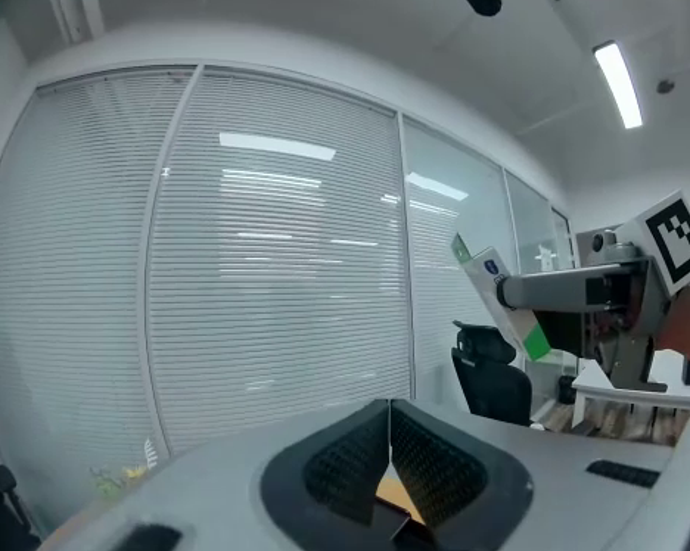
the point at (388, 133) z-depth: 113.3 cm
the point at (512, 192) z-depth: 154.6 cm
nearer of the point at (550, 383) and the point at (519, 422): the point at (519, 422)
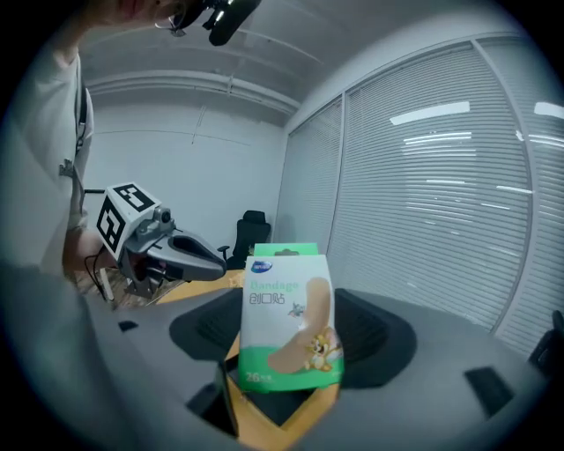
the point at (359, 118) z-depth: 75.3 cm
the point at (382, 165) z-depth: 63.9 cm
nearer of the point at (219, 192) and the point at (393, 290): the point at (393, 290)
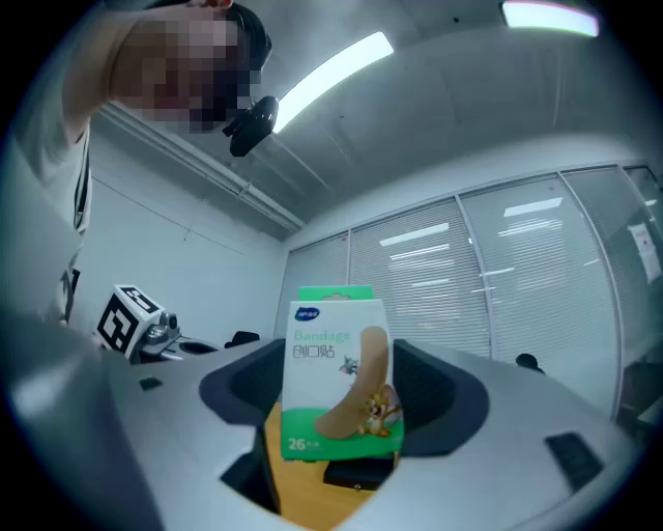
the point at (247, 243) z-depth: 206.7 cm
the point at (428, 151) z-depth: 139.5 cm
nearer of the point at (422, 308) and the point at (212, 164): the point at (422, 308)
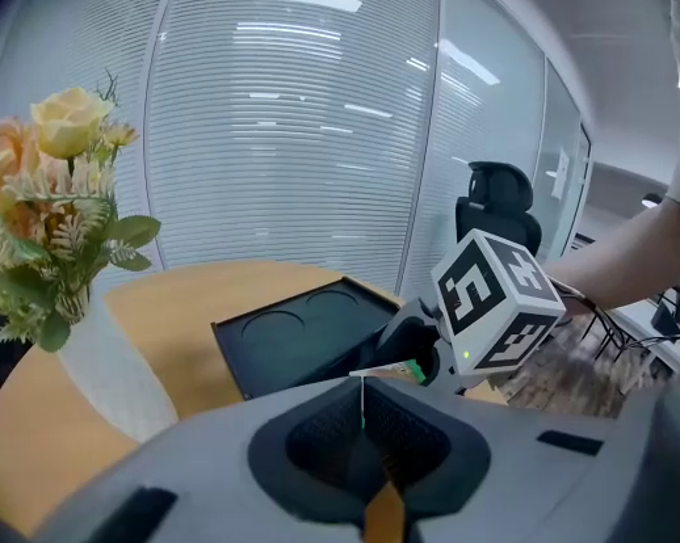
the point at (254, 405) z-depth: 7.3 cm
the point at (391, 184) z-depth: 80.0 cm
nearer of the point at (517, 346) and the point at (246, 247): the point at (517, 346)
